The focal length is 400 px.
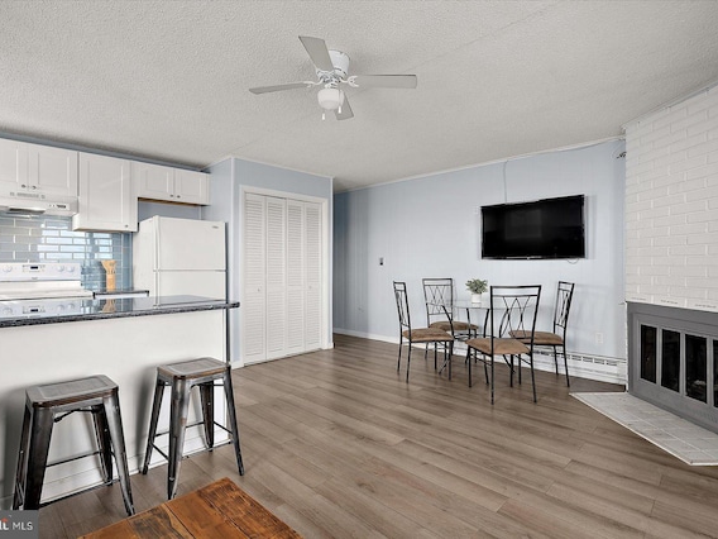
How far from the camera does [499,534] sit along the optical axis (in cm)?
177

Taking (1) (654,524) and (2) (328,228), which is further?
(2) (328,228)

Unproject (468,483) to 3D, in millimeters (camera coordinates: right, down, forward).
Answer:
(598, 1175, 2178)

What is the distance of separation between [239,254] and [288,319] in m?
1.14

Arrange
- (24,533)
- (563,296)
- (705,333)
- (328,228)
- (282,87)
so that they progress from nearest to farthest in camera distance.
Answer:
1. (24,533)
2. (282,87)
3. (705,333)
4. (563,296)
5. (328,228)

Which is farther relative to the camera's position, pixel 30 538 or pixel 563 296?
pixel 563 296

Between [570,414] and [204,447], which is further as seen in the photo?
[570,414]

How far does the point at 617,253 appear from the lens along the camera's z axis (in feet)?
13.4

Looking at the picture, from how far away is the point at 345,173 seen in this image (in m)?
5.65

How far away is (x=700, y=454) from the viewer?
248 centimetres

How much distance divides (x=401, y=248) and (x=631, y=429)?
3733mm

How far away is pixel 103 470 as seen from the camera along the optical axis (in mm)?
2144

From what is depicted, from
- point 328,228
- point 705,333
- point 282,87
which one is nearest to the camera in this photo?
point 282,87

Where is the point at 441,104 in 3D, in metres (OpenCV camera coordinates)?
(0.67, -1.33, 3.21)

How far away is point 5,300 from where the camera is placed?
359cm

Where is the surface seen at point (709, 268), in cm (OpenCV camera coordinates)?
(247, 0, 281)

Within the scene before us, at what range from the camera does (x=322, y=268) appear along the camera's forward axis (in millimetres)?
5784

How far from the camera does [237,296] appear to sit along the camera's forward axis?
4731 mm

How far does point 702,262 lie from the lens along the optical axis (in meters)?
2.87

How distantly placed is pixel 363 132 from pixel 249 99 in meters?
1.20

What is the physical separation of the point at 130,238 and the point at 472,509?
450cm

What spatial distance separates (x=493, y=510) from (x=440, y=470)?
0.43 metres

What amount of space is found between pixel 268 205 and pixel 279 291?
1.13 m
